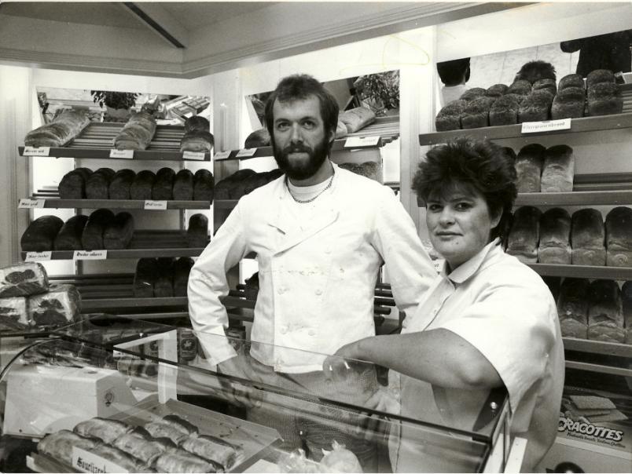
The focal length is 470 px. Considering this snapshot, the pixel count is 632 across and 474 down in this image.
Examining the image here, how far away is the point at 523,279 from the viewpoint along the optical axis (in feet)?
3.09

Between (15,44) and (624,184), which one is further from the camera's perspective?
(15,44)

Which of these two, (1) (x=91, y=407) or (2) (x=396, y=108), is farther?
(2) (x=396, y=108)

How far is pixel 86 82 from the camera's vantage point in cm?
348

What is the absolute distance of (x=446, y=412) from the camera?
78 cm

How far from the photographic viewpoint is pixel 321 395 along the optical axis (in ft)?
2.94

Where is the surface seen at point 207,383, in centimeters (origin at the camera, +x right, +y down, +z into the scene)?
(-24, 33, 107)

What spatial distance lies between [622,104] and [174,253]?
2578 millimetres

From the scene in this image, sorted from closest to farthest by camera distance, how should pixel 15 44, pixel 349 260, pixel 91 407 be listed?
1. pixel 91 407
2. pixel 349 260
3. pixel 15 44

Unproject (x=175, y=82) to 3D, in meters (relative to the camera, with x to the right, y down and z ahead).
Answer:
(-1.07, -1.18, 3.62)

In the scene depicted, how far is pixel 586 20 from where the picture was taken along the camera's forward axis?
2.31 meters

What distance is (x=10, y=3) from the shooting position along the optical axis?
2756mm

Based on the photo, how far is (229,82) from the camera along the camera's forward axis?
3.54 metres

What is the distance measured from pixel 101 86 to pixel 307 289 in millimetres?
2741

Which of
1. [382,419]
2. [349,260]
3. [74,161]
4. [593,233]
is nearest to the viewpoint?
[382,419]

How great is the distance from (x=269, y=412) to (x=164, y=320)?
2543 millimetres

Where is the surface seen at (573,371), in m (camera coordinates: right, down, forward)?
(1.28, 0.67, 2.35)

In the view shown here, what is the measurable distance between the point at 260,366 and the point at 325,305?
2.00 feet

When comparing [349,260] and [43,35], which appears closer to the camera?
[349,260]

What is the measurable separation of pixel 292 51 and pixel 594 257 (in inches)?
71.2

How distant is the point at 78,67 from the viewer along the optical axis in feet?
9.81

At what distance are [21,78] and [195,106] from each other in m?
1.18

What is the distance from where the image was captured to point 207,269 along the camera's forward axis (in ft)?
6.03
